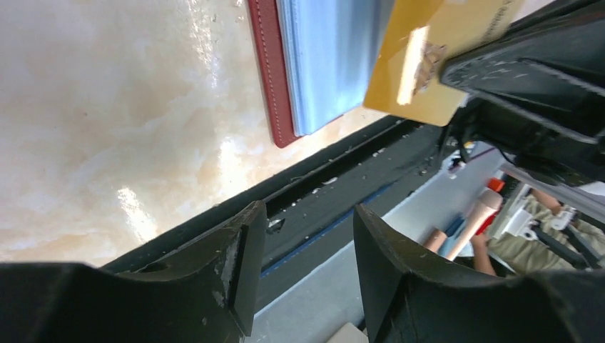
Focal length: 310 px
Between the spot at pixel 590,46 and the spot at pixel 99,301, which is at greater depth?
spot at pixel 590,46
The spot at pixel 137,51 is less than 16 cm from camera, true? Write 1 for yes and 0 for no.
1
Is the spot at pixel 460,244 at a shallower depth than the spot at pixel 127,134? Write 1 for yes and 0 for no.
0
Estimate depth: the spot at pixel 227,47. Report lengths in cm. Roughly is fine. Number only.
15
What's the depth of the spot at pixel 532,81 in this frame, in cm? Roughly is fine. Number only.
15
